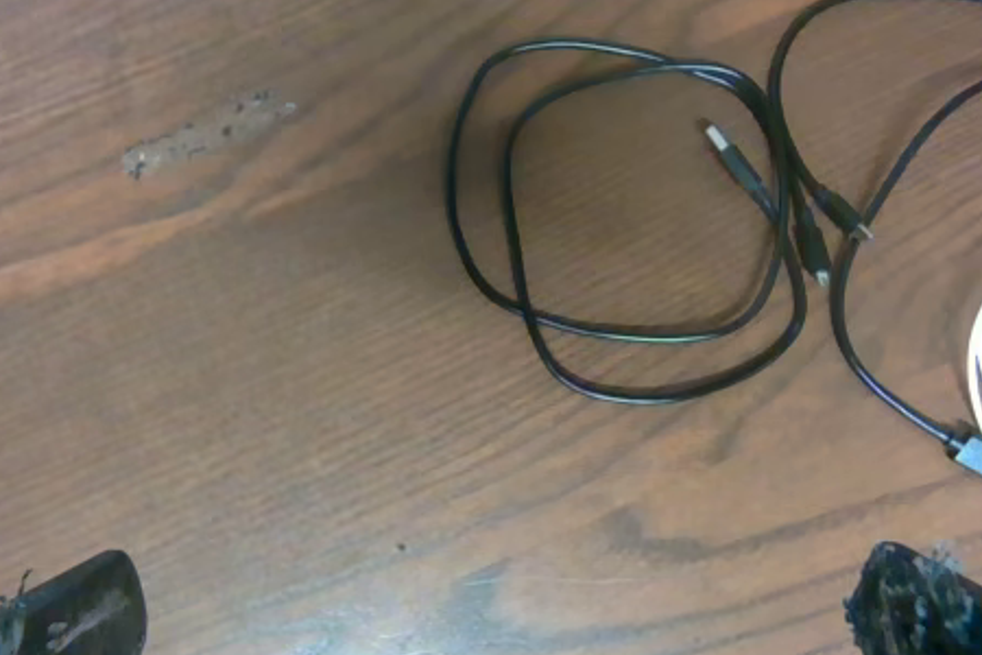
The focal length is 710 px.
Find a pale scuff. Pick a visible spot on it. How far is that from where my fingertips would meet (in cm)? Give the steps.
Where the fingertips would meet: at (483, 630), depth ~ 9.5 cm
Pale scuff: at (197, 129), depth ~ 32.2 cm
Forward = object depth - fingertip depth = 32.2 - 9.5 = 22.7 cm
Right of the fingertips ~ -13.1 cm
Down from the fingertips ~ -14.5 cm
Straight-line distance = sqrt(forward**2 + right**2 + down**2) = sqrt(22.7**2 + (-13.1)**2 + (-14.5)**2) = 30.0 cm
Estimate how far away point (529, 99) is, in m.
0.328
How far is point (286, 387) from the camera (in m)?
0.306
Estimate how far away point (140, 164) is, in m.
0.319
